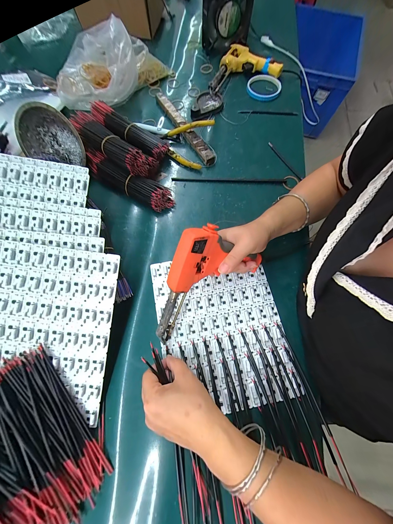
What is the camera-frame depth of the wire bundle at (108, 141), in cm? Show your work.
Edges: (70, 118), (152, 176)
Real size across the view ≈ 19.8 cm
Size in pixels = √((152 − 70)² + (176 − 118)²) = 100 px
Focal length ≈ 190 px
Depth = focal length × real size / size in pixels = 190 × 19.8 / 100 = 37.6 cm
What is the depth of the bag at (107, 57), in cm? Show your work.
Edges: (58, 95), (144, 43)
Real size across the view ≈ 21.9 cm
Size in pixels = √((144 − 58)² + (95 − 43)²) = 100 px
Depth = focal length × real size / size in pixels = 190 × 21.9 / 100 = 41.6 cm
